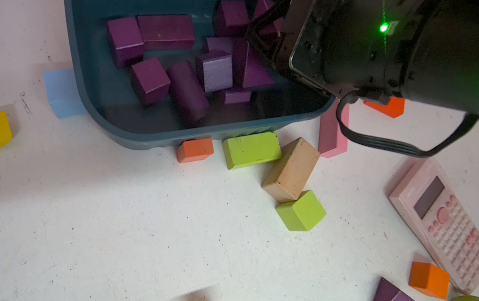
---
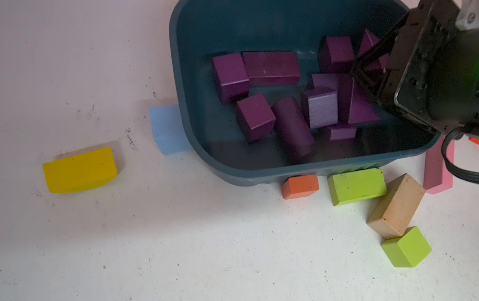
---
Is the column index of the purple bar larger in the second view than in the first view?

yes

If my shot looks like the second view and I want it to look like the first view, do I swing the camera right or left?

right

